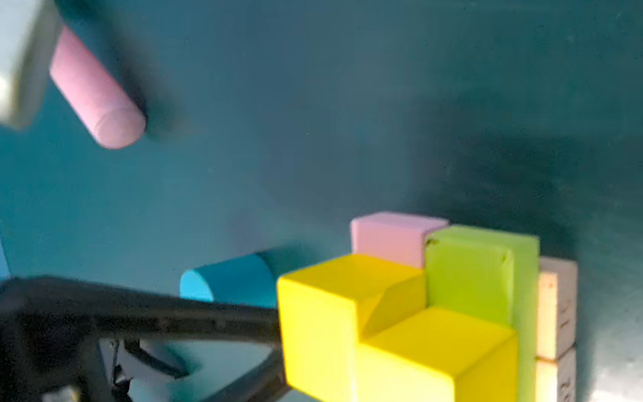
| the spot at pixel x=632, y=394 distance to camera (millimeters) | 126 |
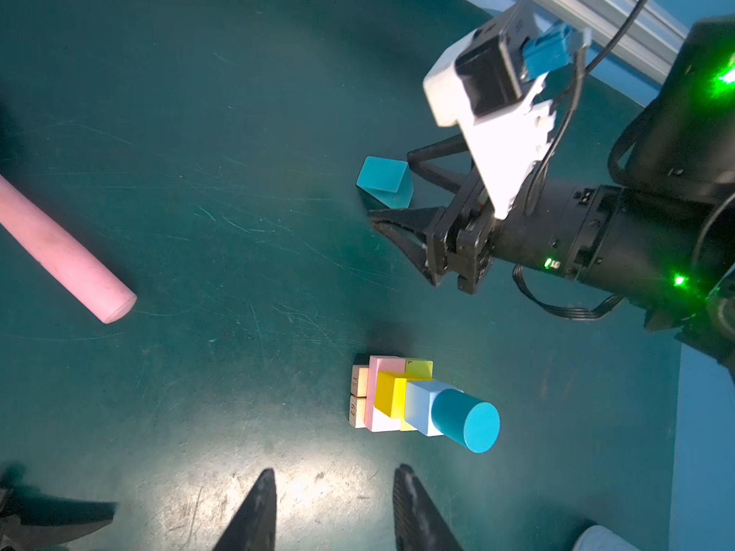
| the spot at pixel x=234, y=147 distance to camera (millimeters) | 245 |
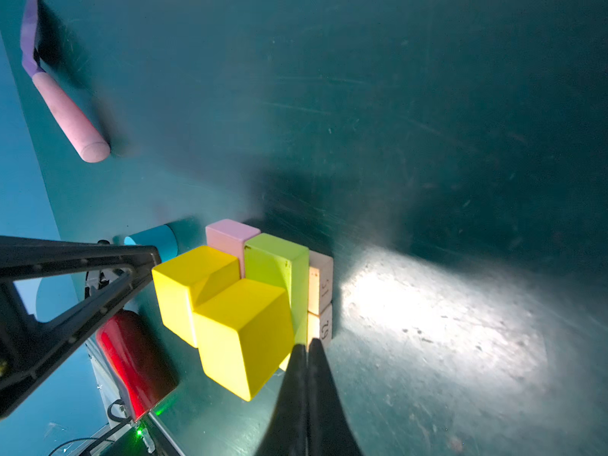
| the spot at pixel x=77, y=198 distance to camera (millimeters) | 365 |
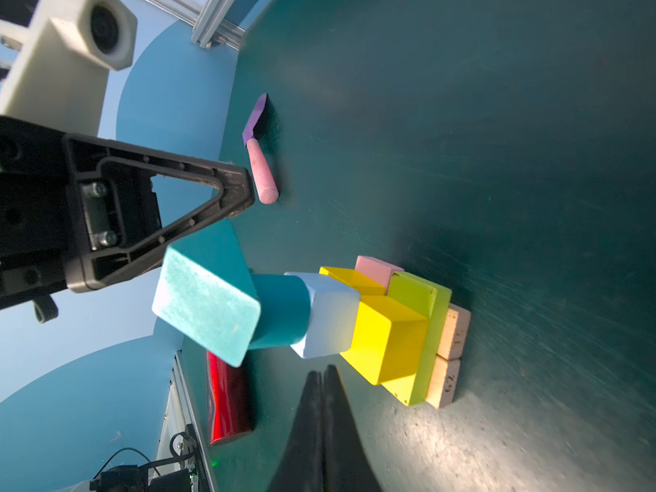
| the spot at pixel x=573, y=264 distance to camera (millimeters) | 127 |
